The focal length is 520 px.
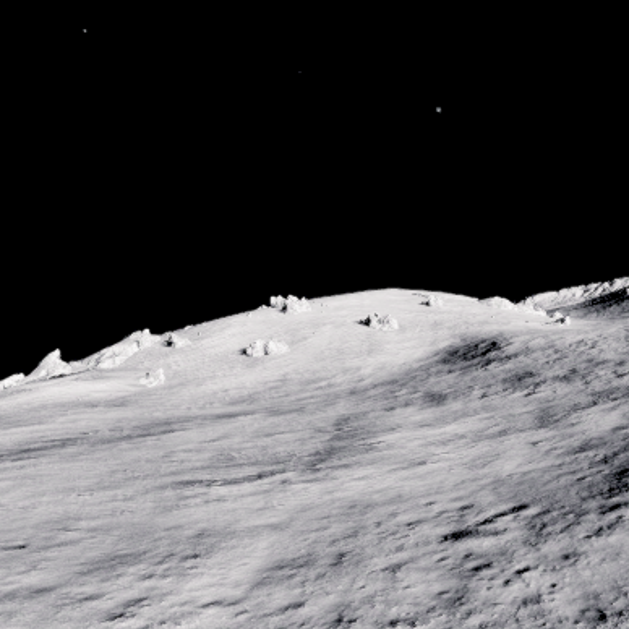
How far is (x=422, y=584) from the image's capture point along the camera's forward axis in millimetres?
10043

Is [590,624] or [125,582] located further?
[125,582]

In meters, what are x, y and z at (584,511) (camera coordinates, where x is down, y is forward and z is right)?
(4.76, 12.86, 6.39)

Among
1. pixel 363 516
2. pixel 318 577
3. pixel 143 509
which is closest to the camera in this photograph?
pixel 318 577

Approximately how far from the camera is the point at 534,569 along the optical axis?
1023 centimetres

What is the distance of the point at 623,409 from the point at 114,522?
2146 cm

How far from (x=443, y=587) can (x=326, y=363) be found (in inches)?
2684

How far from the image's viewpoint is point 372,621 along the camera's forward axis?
8.84 metres

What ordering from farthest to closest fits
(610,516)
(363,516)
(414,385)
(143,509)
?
(414,385) → (143,509) → (363,516) → (610,516)

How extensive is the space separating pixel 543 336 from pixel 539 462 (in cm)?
5238

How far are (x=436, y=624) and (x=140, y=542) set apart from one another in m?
8.09

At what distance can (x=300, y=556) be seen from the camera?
12.0 meters

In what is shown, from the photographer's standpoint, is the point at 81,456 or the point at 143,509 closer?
the point at 143,509

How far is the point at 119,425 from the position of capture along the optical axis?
1544 inches

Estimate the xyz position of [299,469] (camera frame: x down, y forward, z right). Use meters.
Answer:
(6.26, 20.66, -0.69)

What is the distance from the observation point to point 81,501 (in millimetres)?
17003

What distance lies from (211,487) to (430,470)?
7814 millimetres

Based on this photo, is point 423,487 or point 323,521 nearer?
point 323,521

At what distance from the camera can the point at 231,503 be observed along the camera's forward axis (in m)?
16.4

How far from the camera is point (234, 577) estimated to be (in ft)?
36.2

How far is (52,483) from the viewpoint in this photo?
64.4 ft

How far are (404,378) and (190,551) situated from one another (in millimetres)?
46559

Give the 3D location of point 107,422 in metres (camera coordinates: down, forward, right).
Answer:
(9.25, 42.46, -17.53)
